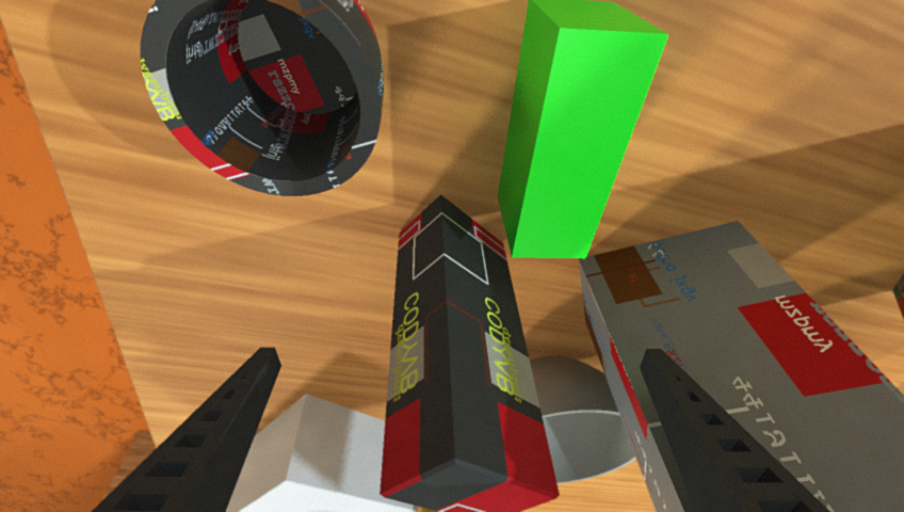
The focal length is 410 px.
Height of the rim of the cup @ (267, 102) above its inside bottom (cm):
3 centimetres
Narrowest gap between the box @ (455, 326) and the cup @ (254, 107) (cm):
4 centimetres
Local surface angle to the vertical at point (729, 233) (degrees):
0 deg
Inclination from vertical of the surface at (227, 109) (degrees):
4 deg
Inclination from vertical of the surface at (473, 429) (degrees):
0 deg
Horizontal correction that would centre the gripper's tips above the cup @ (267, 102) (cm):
8 centimetres
